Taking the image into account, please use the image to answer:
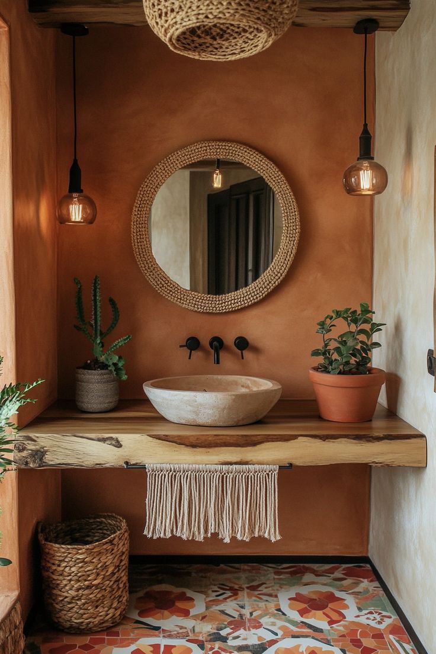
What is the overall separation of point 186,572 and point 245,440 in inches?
39.9

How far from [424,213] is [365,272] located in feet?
2.35

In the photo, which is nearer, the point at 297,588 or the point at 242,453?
the point at 242,453

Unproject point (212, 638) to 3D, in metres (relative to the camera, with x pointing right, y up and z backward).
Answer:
(-0.02, -1.20, -2.36)

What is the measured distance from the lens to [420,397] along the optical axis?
2242 mm

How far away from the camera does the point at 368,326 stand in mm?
2945

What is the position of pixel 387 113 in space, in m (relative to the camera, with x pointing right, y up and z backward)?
(0.73, 0.92, -2.66)

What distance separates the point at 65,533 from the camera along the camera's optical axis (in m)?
2.69

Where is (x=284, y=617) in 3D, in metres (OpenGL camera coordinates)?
(0.27, -1.18, -2.50)

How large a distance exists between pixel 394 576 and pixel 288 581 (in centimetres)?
49

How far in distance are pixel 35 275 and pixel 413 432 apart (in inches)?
62.7

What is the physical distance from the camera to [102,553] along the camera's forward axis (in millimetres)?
2387

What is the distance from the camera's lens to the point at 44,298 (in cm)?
264

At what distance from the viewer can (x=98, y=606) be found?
2.39 metres

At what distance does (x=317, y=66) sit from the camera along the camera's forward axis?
284cm

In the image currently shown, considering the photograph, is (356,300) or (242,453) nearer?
(242,453)

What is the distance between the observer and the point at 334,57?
2834 mm

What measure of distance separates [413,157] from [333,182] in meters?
0.58

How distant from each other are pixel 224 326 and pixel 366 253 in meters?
0.75

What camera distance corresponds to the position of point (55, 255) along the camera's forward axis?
286 cm

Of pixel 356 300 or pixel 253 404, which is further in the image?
pixel 356 300
